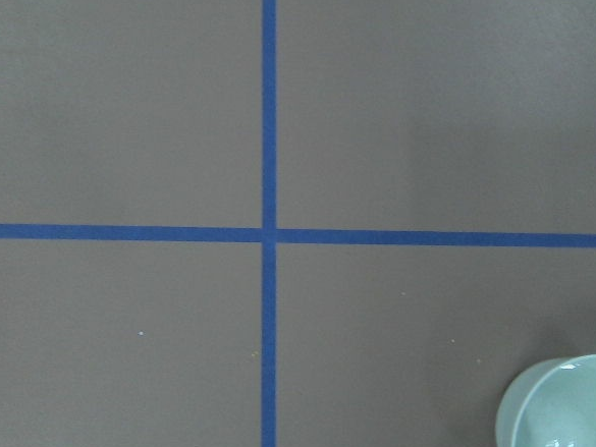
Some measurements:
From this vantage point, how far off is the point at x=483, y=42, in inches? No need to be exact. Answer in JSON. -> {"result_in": 14}
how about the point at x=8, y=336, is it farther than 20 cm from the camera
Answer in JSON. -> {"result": true}
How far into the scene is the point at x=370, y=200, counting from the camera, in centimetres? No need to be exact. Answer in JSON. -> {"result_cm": 34}
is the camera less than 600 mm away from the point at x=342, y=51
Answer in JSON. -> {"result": true}
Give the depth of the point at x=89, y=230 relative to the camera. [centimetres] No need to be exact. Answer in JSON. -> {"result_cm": 33}
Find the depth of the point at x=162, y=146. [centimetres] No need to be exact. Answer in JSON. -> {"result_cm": 33}
